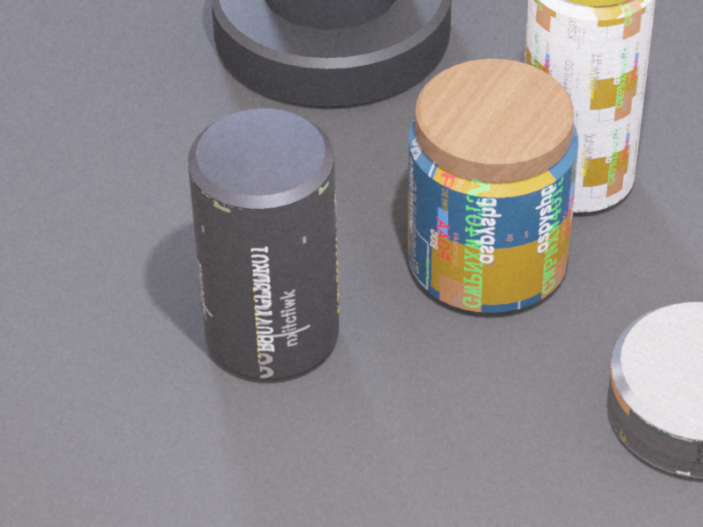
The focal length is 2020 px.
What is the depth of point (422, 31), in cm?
110.1
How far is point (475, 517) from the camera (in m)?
0.912
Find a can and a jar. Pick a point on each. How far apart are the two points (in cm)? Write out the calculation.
Can: at (266, 241), depth ~ 90.0 cm
Jar: at (491, 185), depth ~ 93.6 cm
Offset in the image plane ~ 10.6 cm
Depth offset = 93.6 - 90.0 = 3.6 cm
Total distance = sqrt(offset in the image plane**2 + depth offset**2) = sqrt(10.6**2 + 3.6**2) = 11.2 cm
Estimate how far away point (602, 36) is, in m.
0.957
